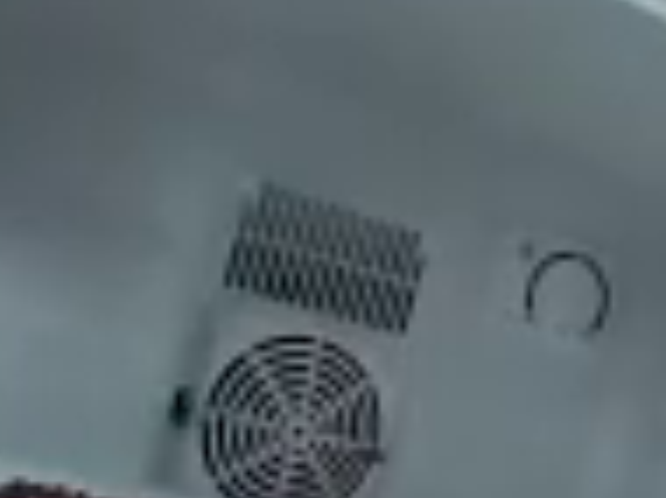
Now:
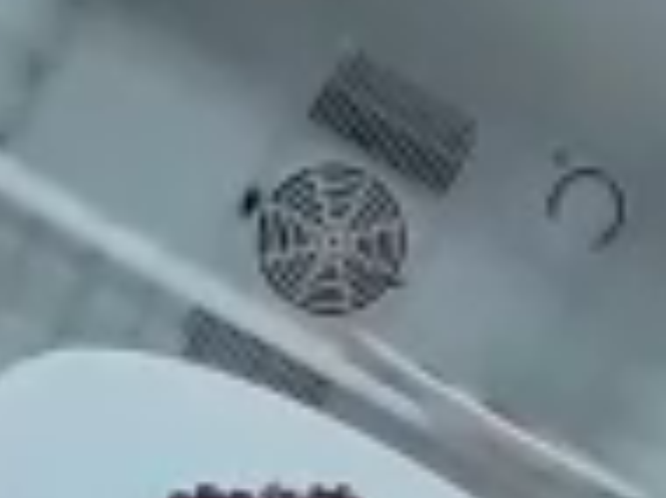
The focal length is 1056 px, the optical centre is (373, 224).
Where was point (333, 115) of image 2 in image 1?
[251, 275]
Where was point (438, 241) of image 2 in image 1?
[412, 392]
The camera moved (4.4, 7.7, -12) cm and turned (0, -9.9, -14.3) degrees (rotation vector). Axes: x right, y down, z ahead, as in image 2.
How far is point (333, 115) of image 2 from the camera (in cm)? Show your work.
Match in image 1: (251, 275)
Lens distortion: small
With the camera's turn undone = (251, 275) rotated by (0, 9.9, 14.3) degrees = (423, 266)
Disparity in y = 266 − 115 = 151 px
Pixels from centre = 266 − 224 = 42 px
Depth = (focal length × move down − pixels from centre × move ahead) / disparity = (1056 × 7.7 − 42 × (-12)) / 151 = (8131.2 − (-504)) / 151 = 8635.2 / 151 = 57.2 cm
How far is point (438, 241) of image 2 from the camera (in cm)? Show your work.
Match in image 1: (412, 392)
Lens distortion: small
With the camera's turn undone = (412, 392) rotated by (0, 9.9, 14.3) degrees = (552, 423)
Disparity in y = 423 − 241 = 182 px
Pixels from centre = 423 − 224 = 199 px
Depth = (focal length × move down − pixels from centre × move ahead) / disparity = (1056 × 7.7 − 199 × (-12)) / 182 = (8131.2 − (-2388)) / 182 = 10519.2 / 182 = 57.8 cm
